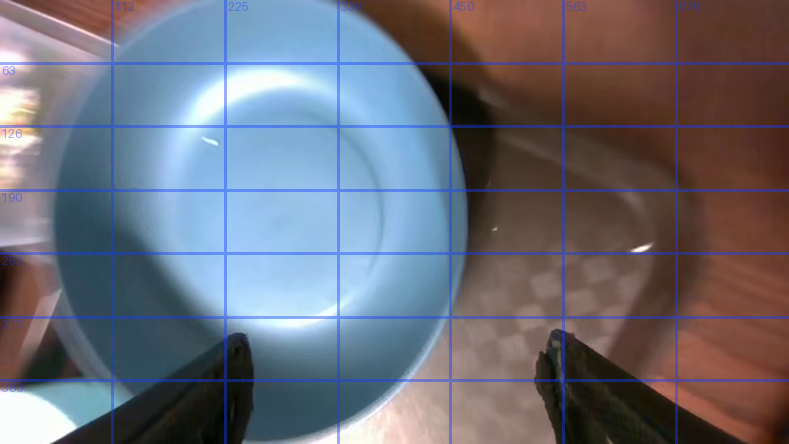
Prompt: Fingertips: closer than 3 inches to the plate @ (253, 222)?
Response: no

